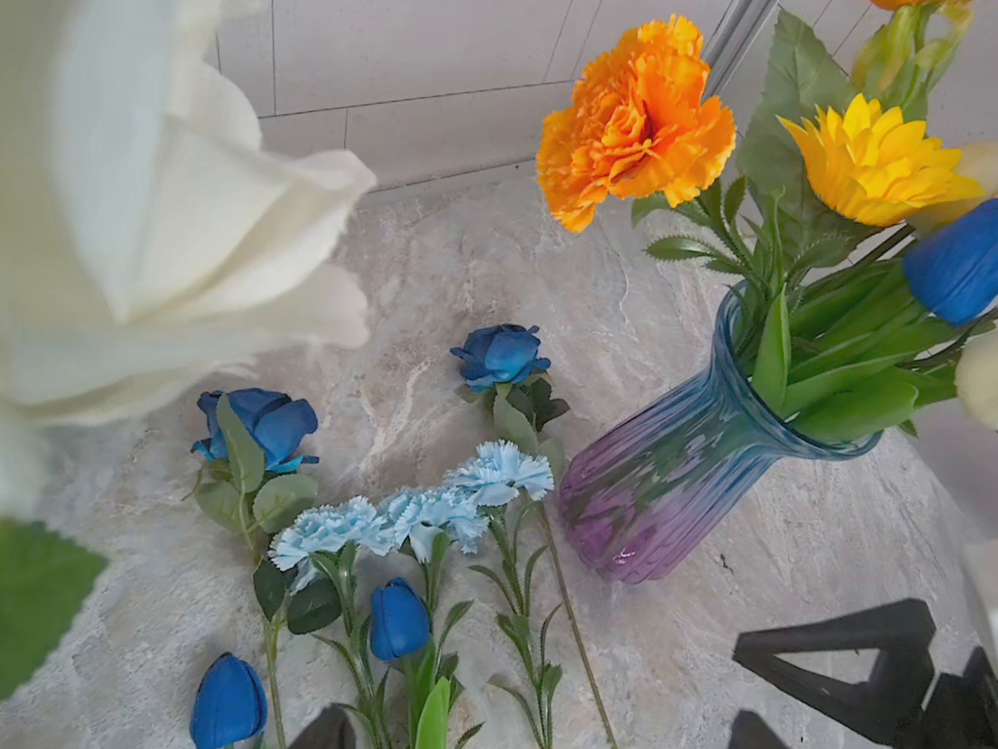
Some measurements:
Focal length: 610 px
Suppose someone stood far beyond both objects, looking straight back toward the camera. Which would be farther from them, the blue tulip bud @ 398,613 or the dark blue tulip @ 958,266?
the dark blue tulip
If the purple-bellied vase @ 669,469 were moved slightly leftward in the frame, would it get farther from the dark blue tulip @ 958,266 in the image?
yes
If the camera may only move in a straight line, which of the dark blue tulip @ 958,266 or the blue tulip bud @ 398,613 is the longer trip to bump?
the blue tulip bud
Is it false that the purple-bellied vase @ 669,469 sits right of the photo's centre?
no
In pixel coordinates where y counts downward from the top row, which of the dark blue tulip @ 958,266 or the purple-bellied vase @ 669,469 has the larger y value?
the purple-bellied vase
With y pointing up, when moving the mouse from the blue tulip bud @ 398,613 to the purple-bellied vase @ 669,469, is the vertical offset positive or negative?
positive
